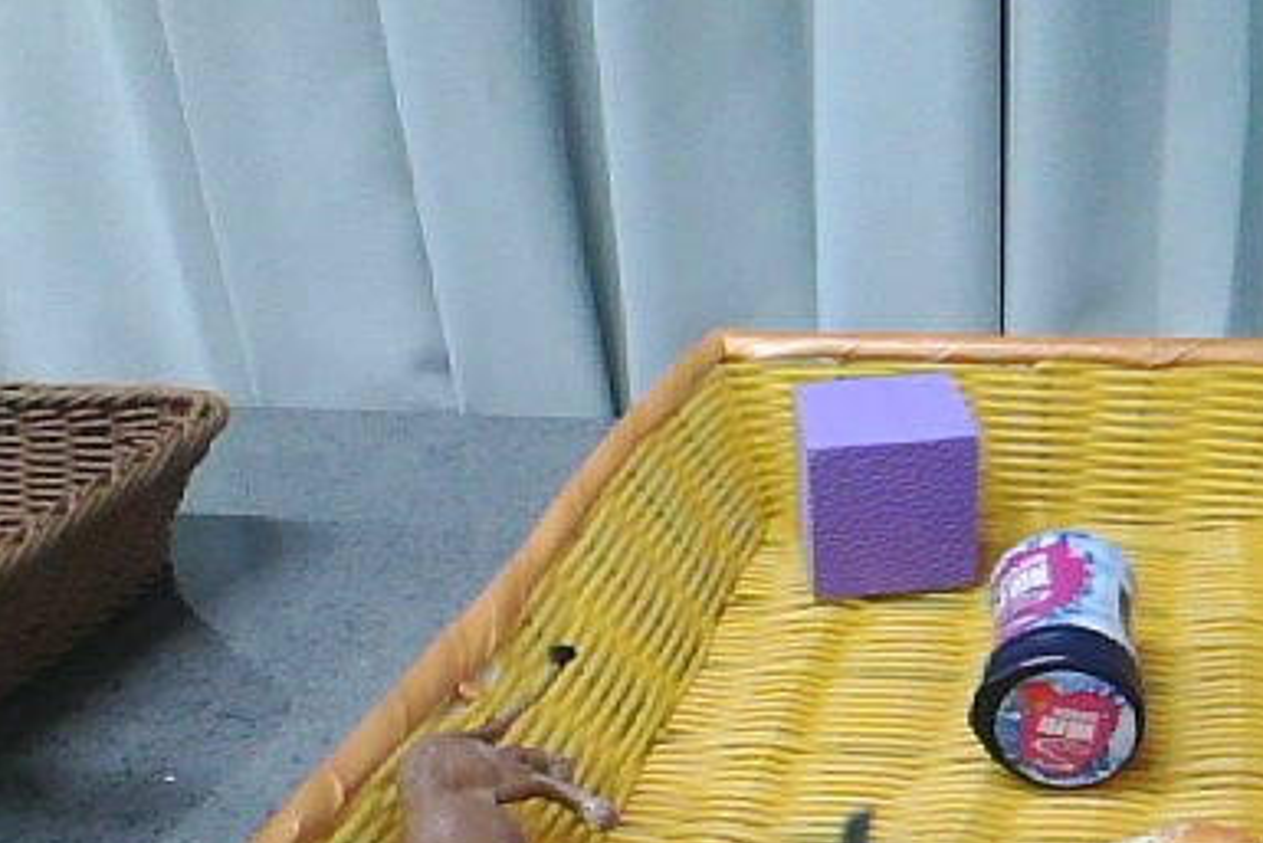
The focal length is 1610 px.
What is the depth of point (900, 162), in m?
0.715
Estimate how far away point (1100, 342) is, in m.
0.617
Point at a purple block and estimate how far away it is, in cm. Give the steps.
Position in the image: (890, 444)
Endpoints: (887, 379), (894, 592)
Size in pixels = √((894 − 887)² + (592 − 379)²) = 213 px
Physical size ≈ 7.8 cm
Depth = focal length × physical size ÷ size in pixels = 1610 × 7.8 ÷ 213 = 59.0 cm
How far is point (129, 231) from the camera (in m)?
0.839
